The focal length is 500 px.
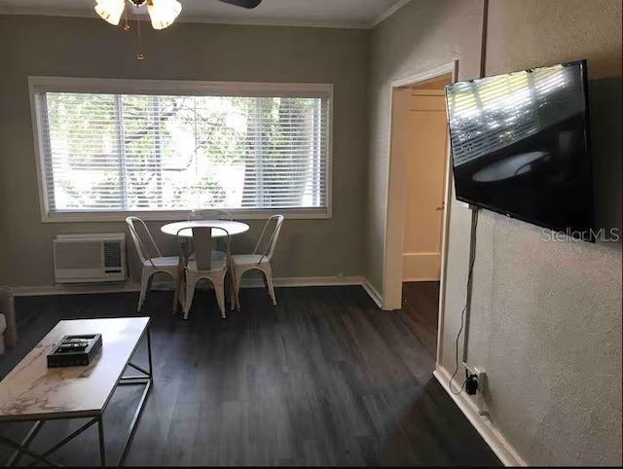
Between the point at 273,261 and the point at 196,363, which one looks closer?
the point at 196,363

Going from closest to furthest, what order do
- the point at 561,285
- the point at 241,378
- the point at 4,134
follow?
the point at 561,285 → the point at 241,378 → the point at 4,134

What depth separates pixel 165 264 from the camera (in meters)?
4.51

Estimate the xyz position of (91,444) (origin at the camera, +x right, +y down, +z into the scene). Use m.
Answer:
(-1.13, 1.08, 2.55)

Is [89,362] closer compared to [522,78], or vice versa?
[522,78]

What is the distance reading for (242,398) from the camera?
3.02 metres

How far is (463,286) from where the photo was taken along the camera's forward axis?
2945mm

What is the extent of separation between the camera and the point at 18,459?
2.42 metres

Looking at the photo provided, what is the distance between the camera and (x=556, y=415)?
206cm

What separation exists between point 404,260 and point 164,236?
2.56 meters

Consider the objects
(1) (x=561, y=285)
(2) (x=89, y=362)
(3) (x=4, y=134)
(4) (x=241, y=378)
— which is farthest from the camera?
(3) (x=4, y=134)

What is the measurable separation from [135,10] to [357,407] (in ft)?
12.1

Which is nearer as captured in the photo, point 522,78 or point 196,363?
point 522,78

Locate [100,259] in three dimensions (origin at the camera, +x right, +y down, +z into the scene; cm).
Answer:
(-207, 24, 488)

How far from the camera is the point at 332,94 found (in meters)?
5.06

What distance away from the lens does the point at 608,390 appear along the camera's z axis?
175 cm

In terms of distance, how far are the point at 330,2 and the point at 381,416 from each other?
128 inches

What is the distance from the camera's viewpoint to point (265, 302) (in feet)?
15.7

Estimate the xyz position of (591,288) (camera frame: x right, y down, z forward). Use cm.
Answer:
(103, 20, 183)

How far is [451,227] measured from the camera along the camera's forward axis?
10.1ft

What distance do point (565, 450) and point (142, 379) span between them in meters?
2.44

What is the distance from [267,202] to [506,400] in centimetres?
334

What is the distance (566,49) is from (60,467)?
2.87 meters
